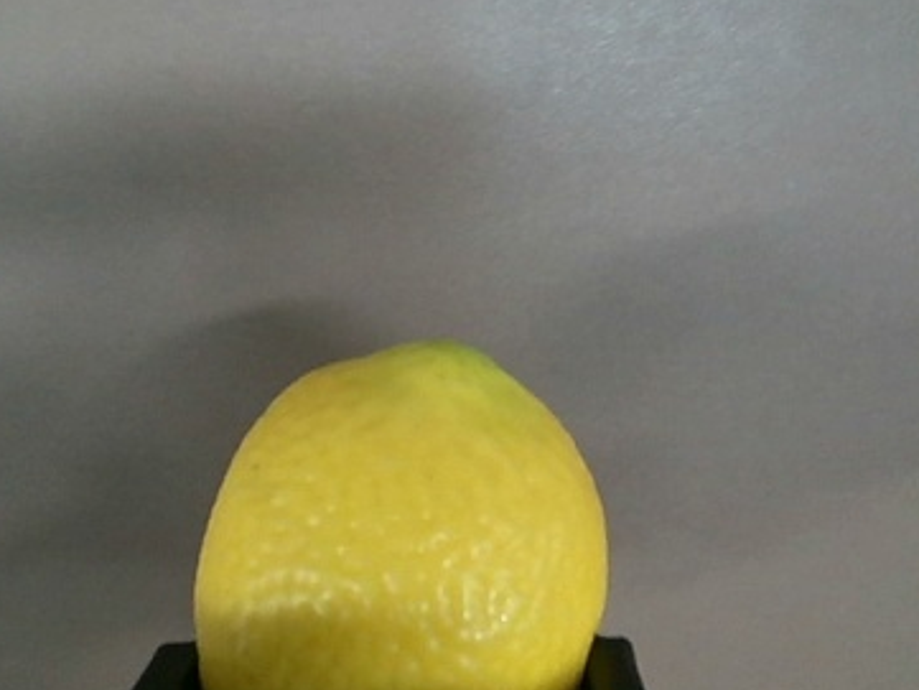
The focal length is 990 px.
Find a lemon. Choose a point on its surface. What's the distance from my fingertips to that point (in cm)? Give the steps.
Where the fingertips would meet: pixel (394, 678), depth ≈ 16.4 cm
Lemon: pixel (398, 594), depth ≈ 12.6 cm
Forward = object depth - fingertip depth = 12.6 - 16.4 = -3.8 cm
Right of the fingertips ≈ 0.3 cm
Down from the fingertips ≈ -2.5 cm
Distance = √(forward² + right² + down²) = √((-3.8)² + 0.3² + (-2.5)²) = 4.6 cm
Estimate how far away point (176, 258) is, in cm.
22.7
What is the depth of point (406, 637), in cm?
12.6
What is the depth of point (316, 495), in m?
0.13
